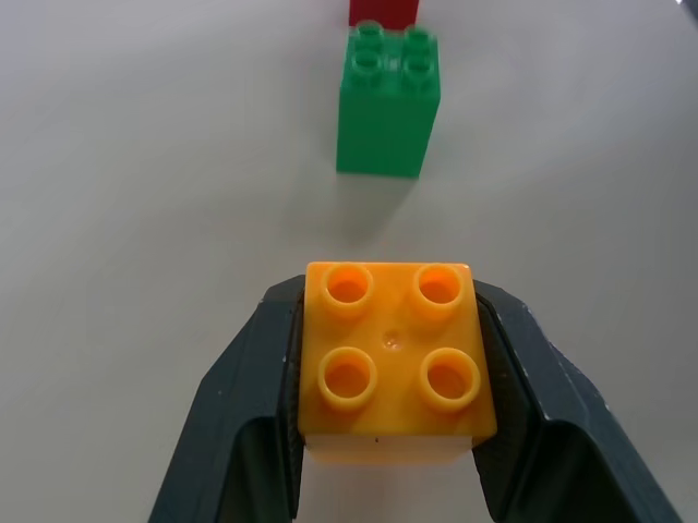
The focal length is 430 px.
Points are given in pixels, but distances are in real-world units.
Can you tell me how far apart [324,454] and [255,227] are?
84 millimetres

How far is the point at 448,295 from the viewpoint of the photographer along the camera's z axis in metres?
0.083

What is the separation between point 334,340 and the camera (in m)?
0.078

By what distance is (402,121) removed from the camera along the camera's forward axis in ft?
0.448

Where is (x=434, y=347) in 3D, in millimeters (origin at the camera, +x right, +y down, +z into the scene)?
(15, 15, 77)

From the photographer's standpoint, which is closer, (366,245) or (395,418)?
(395,418)

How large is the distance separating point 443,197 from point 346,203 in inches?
1.36

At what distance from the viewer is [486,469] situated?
2.92 inches

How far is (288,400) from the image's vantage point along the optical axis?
64mm

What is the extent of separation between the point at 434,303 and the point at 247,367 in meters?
0.034

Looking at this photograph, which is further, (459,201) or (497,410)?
(459,201)

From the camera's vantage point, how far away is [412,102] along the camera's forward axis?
0.130 metres

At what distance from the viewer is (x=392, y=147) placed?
146 millimetres

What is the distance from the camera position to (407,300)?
3.22 inches

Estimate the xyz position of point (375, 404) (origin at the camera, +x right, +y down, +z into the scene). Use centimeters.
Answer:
(0.5, 2.4, 7.2)

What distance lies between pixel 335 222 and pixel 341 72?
0.076m

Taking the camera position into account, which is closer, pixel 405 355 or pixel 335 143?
pixel 405 355

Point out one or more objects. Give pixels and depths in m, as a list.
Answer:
- orange-yellow cube (393, 354): 0.076 m
